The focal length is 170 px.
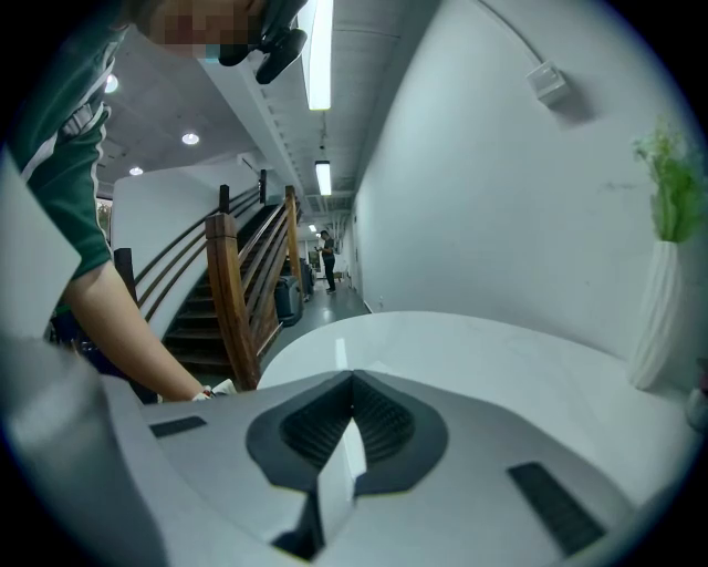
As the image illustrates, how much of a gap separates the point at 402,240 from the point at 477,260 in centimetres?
74.8

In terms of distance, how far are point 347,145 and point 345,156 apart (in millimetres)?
295

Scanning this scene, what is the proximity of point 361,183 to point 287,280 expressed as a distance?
2.00 m

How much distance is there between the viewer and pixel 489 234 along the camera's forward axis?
1.465 ft

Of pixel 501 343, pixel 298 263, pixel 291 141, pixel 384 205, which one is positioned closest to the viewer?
pixel 501 343

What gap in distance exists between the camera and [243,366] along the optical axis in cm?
106.7

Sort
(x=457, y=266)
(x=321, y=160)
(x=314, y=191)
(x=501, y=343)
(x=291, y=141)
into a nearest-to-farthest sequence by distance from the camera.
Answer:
(x=501, y=343)
(x=457, y=266)
(x=291, y=141)
(x=321, y=160)
(x=314, y=191)

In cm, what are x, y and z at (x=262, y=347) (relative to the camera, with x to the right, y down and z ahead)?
(-102.3, 65.8, 163.5)

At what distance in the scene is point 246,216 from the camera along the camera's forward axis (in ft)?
11.51

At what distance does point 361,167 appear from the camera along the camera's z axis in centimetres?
240.8

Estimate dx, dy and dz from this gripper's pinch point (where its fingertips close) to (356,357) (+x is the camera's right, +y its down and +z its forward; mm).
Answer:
(8, 79, 194)

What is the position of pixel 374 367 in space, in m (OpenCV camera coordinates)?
(0.031, 0.137, 0.268)

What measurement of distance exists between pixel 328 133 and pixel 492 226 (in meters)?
2.35

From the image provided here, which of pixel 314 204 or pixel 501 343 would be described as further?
pixel 314 204

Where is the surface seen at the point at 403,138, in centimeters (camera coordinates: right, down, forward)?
(32.5, -102.1, 90.2)

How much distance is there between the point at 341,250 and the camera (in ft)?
15.09

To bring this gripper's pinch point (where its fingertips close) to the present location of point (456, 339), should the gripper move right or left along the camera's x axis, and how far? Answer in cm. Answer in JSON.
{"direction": "right", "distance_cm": 22.5}

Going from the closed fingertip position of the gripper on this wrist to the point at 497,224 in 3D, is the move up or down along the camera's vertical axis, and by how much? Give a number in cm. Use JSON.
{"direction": "up", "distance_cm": 24.8}

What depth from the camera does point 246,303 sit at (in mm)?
1417

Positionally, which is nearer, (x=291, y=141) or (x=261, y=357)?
(x=261, y=357)

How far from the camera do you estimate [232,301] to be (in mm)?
973

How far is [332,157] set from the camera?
2.29 meters

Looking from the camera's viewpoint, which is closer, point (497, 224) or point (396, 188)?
point (497, 224)

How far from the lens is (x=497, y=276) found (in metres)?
0.43

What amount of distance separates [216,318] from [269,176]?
489.1cm

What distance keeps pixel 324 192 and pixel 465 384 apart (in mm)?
3472

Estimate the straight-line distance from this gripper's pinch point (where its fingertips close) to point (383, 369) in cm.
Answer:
18.4
